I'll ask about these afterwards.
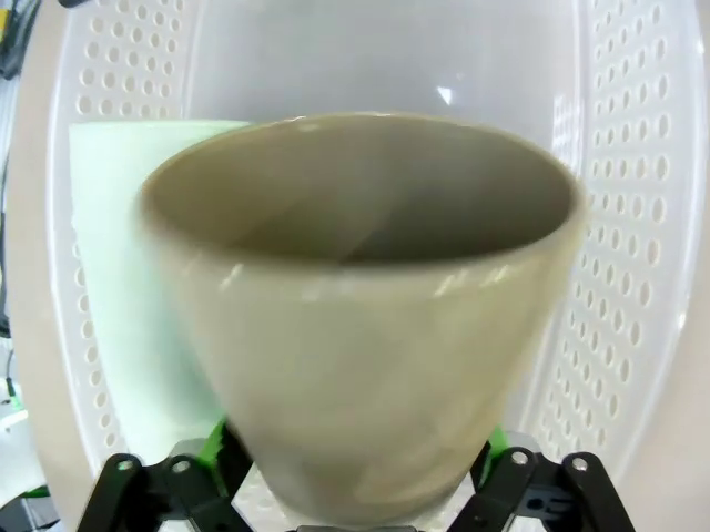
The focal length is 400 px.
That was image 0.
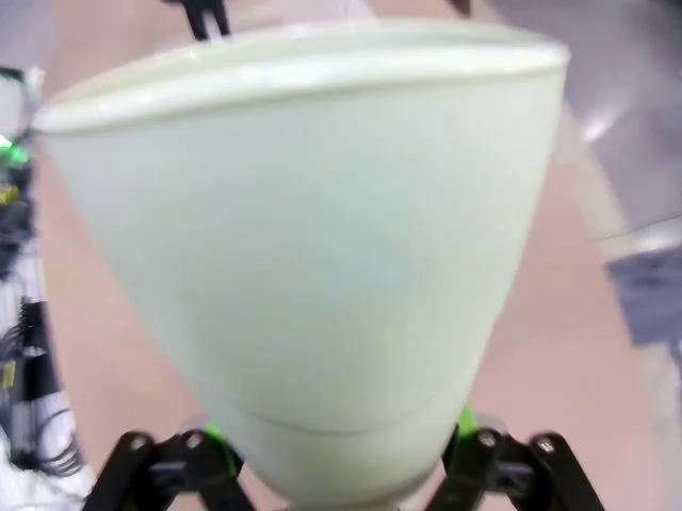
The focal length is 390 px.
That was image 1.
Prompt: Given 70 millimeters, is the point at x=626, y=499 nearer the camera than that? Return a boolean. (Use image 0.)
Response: false

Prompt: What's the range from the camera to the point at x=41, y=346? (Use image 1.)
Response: Maybe 433 millimeters.

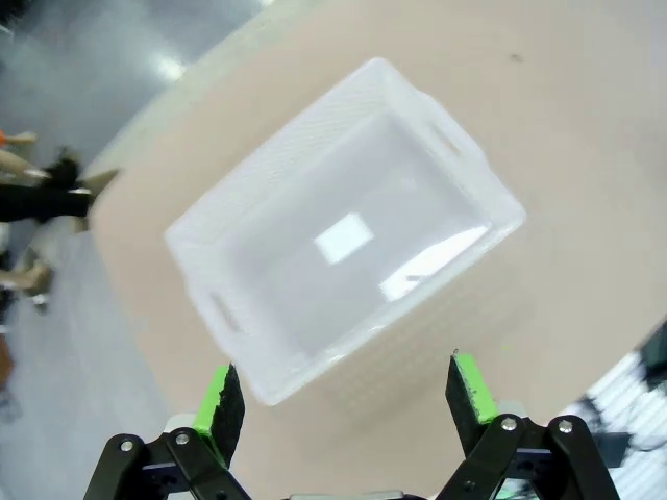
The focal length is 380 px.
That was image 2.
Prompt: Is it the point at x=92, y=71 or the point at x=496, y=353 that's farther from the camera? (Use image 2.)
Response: The point at x=92, y=71 is the farther one.

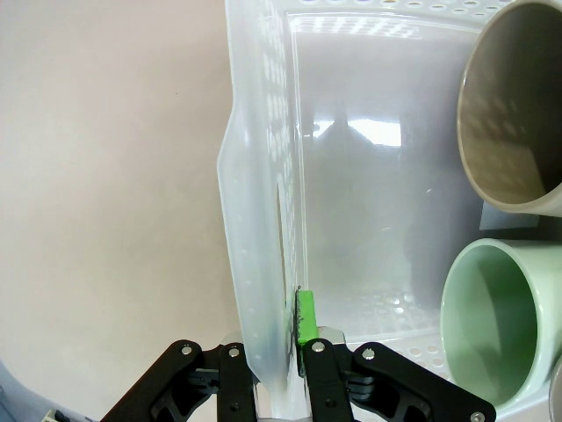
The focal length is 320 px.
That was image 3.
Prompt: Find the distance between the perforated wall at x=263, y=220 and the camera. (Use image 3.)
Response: 84 millimeters from the camera.

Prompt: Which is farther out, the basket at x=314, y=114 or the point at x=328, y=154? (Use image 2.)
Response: Looks like the point at x=328, y=154.

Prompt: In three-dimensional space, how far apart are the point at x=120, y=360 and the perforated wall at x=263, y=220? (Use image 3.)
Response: 244 millimeters

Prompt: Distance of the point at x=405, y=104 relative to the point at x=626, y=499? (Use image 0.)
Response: It's about 236 millimeters.

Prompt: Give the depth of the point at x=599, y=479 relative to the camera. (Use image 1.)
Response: Depth: 317 millimeters.

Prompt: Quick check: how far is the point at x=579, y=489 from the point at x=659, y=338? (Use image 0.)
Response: 114 millimeters

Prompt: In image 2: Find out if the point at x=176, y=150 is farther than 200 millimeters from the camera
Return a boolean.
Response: true

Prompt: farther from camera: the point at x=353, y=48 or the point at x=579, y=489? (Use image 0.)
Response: the point at x=353, y=48

